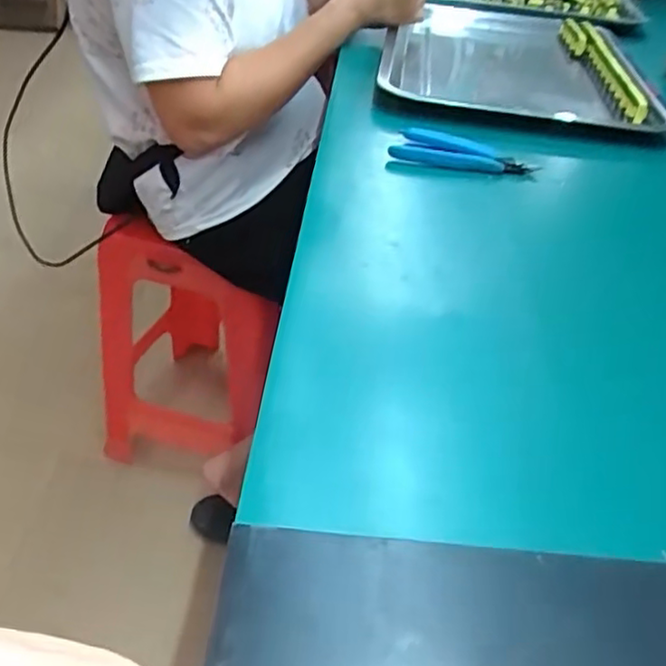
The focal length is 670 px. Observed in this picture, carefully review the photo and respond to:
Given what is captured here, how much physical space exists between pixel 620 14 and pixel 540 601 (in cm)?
92.2

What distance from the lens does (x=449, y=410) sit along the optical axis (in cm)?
80.2

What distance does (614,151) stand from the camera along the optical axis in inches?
23.48

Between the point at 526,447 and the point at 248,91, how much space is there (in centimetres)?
50.8

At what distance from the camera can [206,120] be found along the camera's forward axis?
75.9cm

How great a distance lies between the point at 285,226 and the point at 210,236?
0.416 ft

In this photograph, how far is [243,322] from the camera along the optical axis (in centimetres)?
100.6

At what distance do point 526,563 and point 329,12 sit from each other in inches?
27.44

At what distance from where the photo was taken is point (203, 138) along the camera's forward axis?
79.5 cm

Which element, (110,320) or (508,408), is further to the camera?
(110,320)

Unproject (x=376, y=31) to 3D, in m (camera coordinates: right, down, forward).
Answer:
(0.053, -0.364, 0.810)

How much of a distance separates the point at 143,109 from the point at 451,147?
0.438m

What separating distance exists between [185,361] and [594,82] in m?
1.027

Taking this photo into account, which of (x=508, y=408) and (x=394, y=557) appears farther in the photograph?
(x=508, y=408)

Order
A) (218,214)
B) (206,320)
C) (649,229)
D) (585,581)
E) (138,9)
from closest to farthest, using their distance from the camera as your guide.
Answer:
(585,581)
(649,229)
(138,9)
(218,214)
(206,320)

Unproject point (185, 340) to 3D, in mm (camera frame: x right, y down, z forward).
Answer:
(-325, 17, 1474)

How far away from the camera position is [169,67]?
703 millimetres

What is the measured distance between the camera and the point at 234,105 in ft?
2.433

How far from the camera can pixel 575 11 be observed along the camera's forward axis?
0.908 m

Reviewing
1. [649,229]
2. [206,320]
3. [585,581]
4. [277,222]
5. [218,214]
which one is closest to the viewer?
[585,581]

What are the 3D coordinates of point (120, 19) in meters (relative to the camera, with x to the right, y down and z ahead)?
(-0.236, -0.349, 0.746)

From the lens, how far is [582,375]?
2.335ft
